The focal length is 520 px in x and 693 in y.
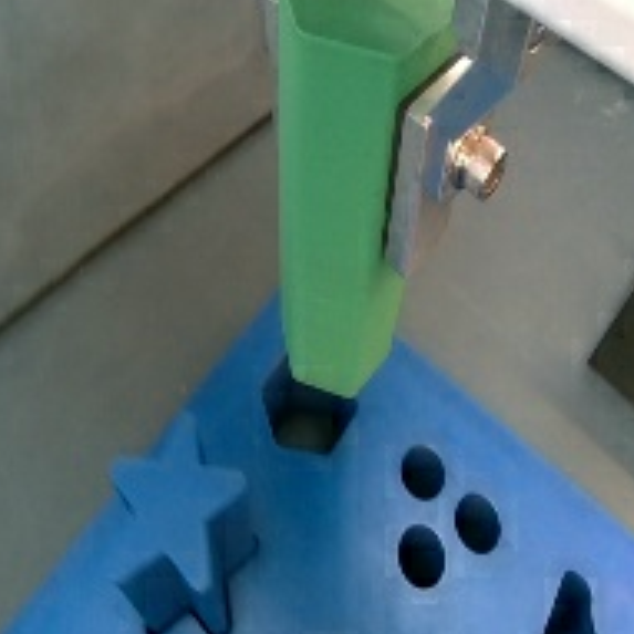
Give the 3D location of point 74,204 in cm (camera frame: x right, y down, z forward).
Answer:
(-14.8, -5.2, 31.5)

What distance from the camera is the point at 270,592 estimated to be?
0.654 ft

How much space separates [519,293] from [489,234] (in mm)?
40

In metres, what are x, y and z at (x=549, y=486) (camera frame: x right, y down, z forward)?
(0.099, 0.054, 0.221)

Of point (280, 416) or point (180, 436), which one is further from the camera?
point (280, 416)

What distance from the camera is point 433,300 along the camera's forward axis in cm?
32.5

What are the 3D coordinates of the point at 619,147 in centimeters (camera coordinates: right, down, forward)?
(23.6, -9.9, 39.7)

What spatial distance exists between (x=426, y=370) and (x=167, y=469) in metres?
0.127

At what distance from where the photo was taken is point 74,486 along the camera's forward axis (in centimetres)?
26.4

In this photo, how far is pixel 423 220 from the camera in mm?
135

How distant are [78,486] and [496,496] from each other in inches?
7.91

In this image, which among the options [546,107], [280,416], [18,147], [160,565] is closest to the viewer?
[160,565]

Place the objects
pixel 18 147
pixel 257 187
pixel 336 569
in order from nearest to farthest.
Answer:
pixel 336 569 → pixel 18 147 → pixel 257 187

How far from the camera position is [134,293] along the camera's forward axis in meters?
0.317

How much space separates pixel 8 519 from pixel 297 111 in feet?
0.733

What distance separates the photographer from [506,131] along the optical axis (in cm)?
40.1

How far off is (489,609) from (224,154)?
27.9cm

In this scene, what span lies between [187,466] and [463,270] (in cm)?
22.5

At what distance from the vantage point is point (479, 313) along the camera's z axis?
0.322 metres

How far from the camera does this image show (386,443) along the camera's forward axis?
22.8cm

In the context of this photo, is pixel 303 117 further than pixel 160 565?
No

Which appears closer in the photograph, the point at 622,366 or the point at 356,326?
the point at 356,326

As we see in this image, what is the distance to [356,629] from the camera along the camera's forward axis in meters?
0.195
